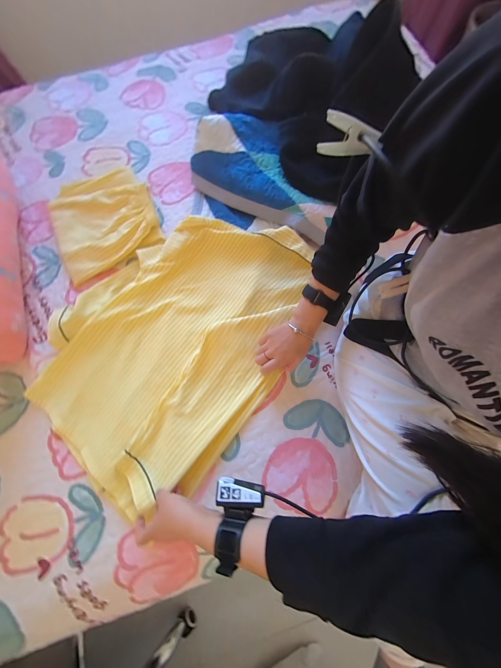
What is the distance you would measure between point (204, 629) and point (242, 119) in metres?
1.556

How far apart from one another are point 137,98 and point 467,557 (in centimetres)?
117.7

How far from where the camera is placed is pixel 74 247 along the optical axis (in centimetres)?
56.7

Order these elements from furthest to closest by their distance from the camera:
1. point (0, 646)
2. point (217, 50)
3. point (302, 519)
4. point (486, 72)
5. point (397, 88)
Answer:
point (217, 50) > point (397, 88) > point (0, 646) > point (302, 519) > point (486, 72)

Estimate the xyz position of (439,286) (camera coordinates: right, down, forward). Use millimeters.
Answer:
(167, -42, 201)

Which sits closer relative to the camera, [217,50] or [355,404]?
[355,404]

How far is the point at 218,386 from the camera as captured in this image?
1.576 feet

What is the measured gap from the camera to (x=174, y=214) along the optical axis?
607 millimetres

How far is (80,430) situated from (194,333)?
0.984ft

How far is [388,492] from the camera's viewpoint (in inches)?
12.82

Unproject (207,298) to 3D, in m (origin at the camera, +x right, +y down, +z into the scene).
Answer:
(-0.102, -0.083, 0.535)

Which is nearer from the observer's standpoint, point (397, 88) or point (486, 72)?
point (486, 72)

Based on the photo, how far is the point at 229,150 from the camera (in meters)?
0.558

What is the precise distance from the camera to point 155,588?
40.7cm

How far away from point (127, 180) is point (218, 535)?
790 millimetres

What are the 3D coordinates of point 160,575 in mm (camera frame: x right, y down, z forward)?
(-161, 430, 405)

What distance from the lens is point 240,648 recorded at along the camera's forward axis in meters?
0.754

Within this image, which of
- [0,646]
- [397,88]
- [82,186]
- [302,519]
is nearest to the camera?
[302,519]

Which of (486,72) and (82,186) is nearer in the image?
(486,72)

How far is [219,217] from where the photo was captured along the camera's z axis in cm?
57.8

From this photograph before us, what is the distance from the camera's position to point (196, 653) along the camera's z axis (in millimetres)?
751

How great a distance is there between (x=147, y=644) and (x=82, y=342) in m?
0.975

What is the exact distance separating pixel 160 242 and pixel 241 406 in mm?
451
